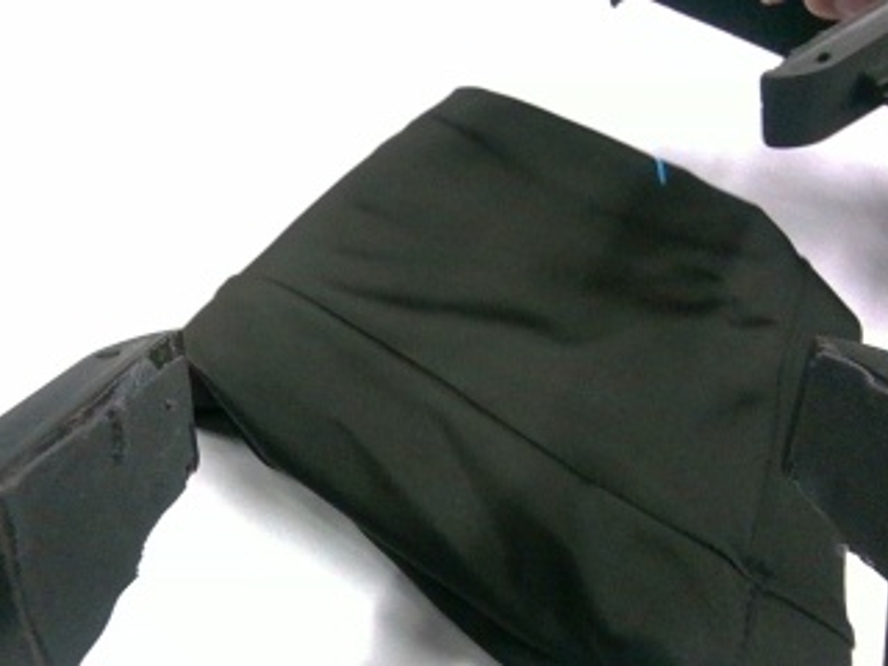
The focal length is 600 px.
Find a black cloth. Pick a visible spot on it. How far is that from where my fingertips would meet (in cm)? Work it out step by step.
Where the fingertips would meet: pixel (484, 373), depth ≈ 11.4 cm
Black cloth: pixel (500, 351), depth ≈ 18.6 cm
Forward = object depth - fingertip depth = 18.6 - 11.4 = 7.2 cm
Right of the fingertips ≈ 1.1 cm
Down from the fingertips ≈ -0.2 cm
Straight-line distance = √(forward² + right² + down²) = √(7.2² + 1.1² + (-0.2)²) = 7.3 cm
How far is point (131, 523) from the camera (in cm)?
7.6
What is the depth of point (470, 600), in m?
0.152
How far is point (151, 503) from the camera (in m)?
0.081
